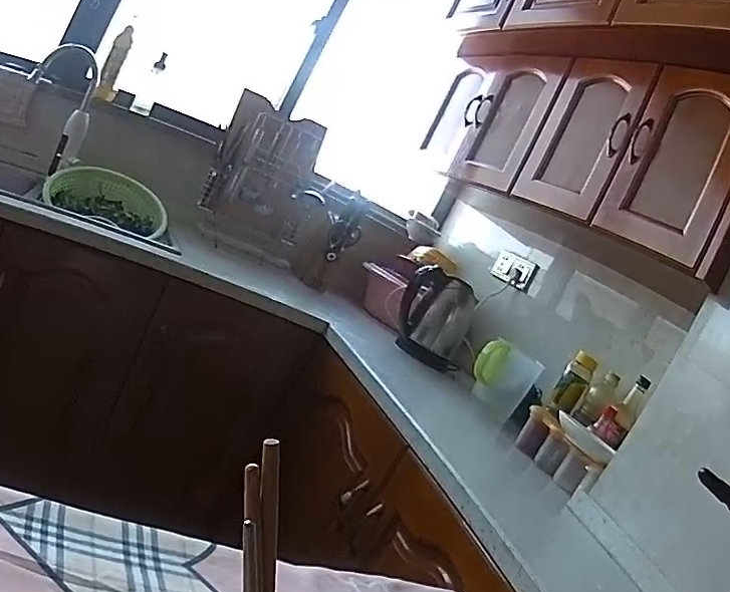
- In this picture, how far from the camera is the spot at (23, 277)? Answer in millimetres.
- 1061mm, roughly.
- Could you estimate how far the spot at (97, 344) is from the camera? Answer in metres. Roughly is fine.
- I'd estimate 1.16m.
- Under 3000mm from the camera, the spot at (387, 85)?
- yep
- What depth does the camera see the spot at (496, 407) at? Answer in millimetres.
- 1343mm.
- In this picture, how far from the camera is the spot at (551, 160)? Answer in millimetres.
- 1395mm from the camera.
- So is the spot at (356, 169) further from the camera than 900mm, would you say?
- yep
